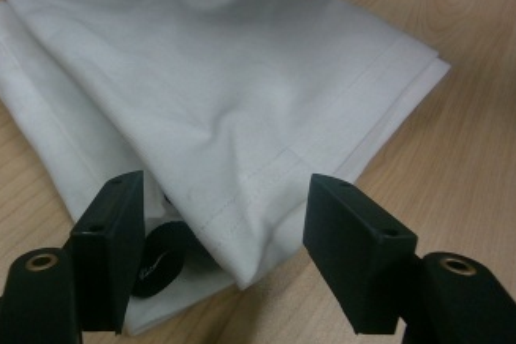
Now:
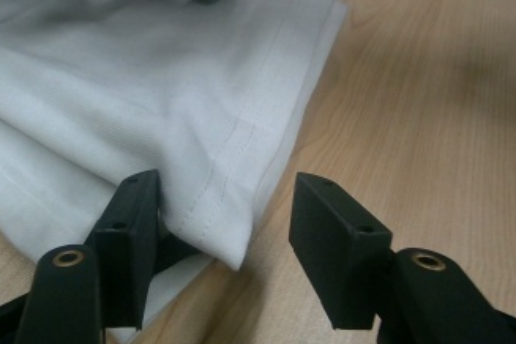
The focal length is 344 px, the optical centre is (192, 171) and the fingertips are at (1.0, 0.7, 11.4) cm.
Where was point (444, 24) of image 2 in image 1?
[511, 60]
